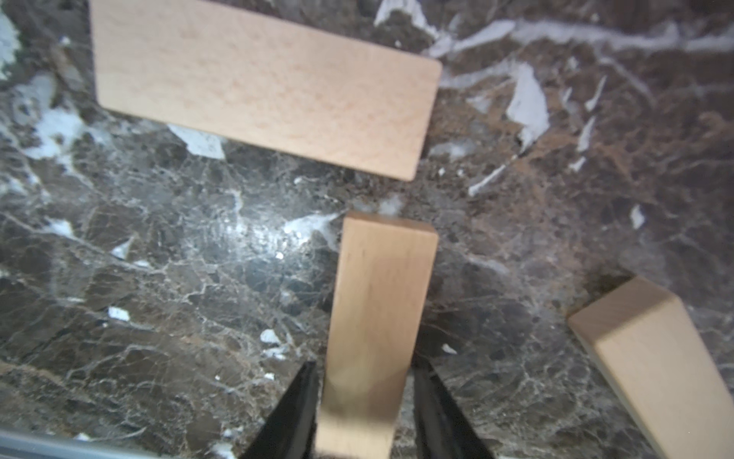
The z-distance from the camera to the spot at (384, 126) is 7.0 cm.
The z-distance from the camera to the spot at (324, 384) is 9.4 cm.
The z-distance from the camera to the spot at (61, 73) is 8.2 cm.
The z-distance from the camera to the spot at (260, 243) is 9.7 cm.
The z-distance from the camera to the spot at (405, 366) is 9.0 cm.
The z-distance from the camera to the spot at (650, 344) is 8.8 cm.
